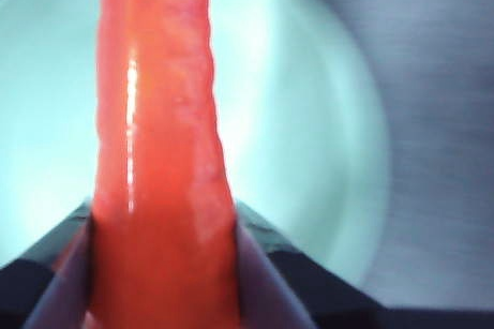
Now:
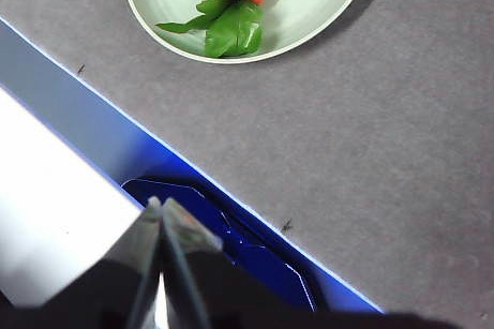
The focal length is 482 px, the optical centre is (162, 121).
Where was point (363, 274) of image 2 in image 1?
out of view
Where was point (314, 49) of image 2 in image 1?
hidden
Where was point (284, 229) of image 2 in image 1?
out of view
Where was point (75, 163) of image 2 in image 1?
out of view
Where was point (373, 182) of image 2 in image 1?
out of view
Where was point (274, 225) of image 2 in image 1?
out of view
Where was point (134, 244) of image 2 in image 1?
on the gripper
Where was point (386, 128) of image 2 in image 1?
out of view
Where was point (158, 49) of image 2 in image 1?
hidden
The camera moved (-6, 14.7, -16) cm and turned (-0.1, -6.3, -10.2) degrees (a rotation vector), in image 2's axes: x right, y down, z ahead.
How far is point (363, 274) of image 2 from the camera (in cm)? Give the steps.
Same point in image 1: out of view, so can't triangulate
Depth ~ 32.2 cm
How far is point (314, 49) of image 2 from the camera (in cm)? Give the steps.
Same point in image 1: hidden, so can't triangulate
Depth ~ 36.7 cm
